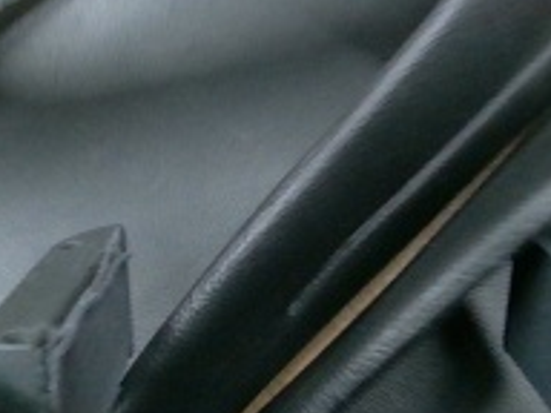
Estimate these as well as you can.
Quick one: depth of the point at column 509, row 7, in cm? ~11.9 centimetres
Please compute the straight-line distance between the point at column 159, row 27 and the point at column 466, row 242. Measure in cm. ~10.9 centimetres
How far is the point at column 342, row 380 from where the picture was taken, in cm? ~9.0 centimetres
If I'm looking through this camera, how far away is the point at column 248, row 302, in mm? ~96 millimetres
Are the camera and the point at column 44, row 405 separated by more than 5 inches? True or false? False
